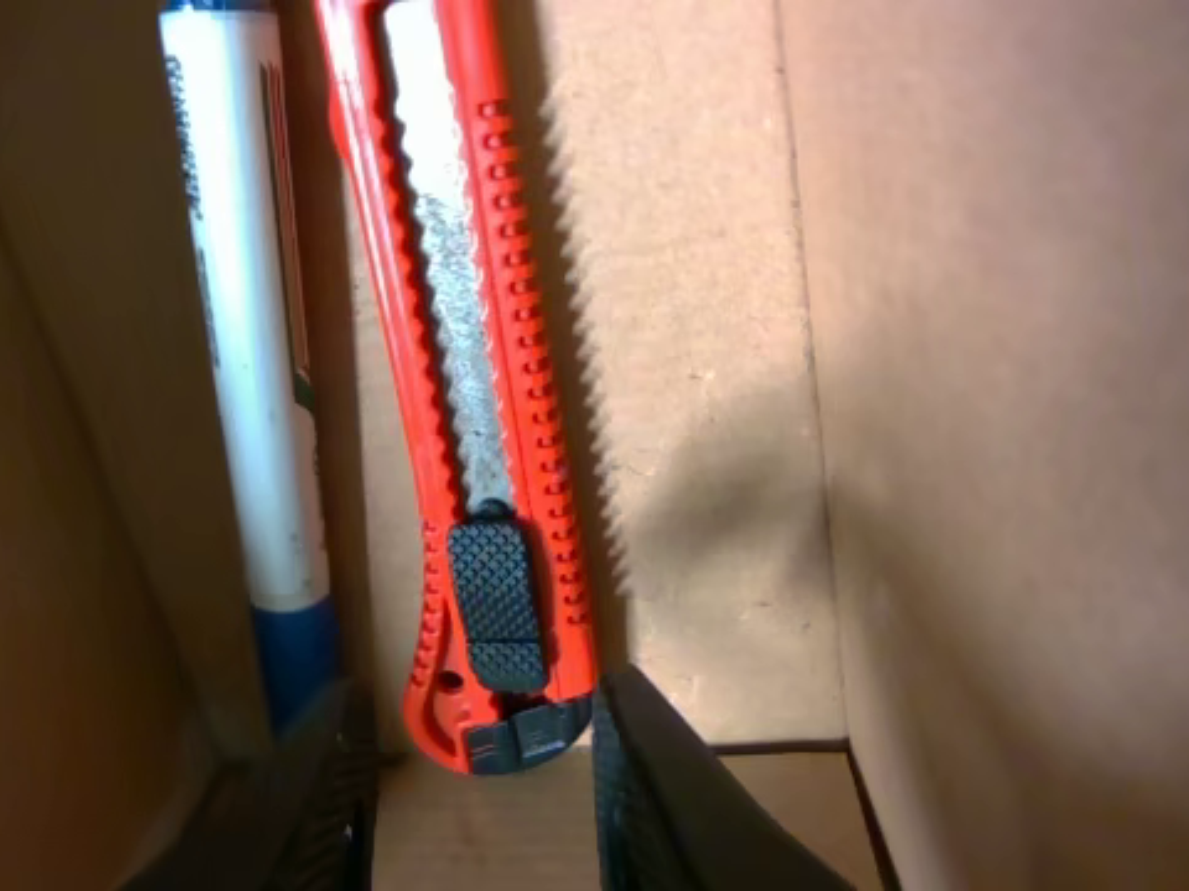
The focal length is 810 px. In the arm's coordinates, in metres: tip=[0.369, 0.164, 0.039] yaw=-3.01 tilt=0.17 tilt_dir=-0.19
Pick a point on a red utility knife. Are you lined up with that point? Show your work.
Red utility knife: at (424, 127)
Where the gripper would land: (522, 578)
Error right in the image ≈ -0.016 m
Error up in the image ≈ 0.067 m
Image right, in the arm's axes = (cos(yaw), sin(yaw)) = (cos(-3.01), sin(-3.01)) = (-0.991, -0.131)
Image up, in the arm's axes = (-sin(yaw), cos(yaw)) = (0.131, -0.991)
Move = error right × image right + error up × image up = -0.016 × (-0.991, -0.131) + 0.067 × (0.131, -0.991) = (0.025, -0.064) m
New position = tip + move = (0.369, 0.164) + (0.025, -0.064) = (0.394, 0.100) m
Distance to move = √(0.025² + (-0.064)²) = 0.069 m
Lined up (within 0.02 m)? 0.069 ≥ 0.02, so no
